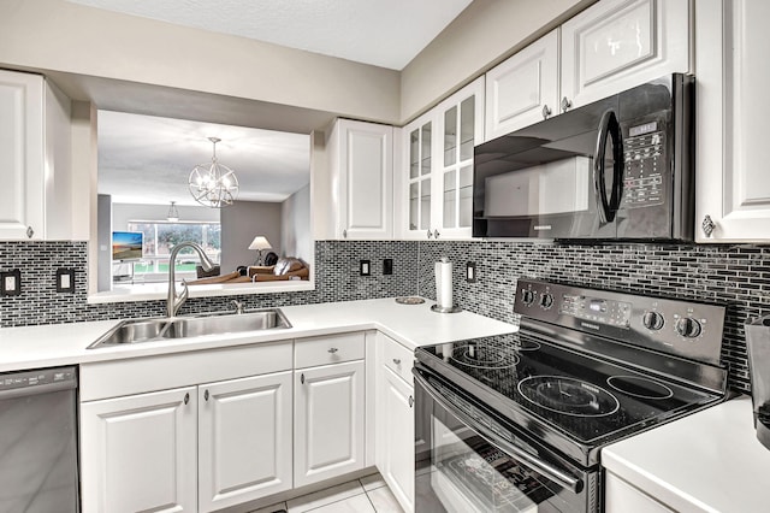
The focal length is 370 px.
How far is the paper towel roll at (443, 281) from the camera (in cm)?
209.0
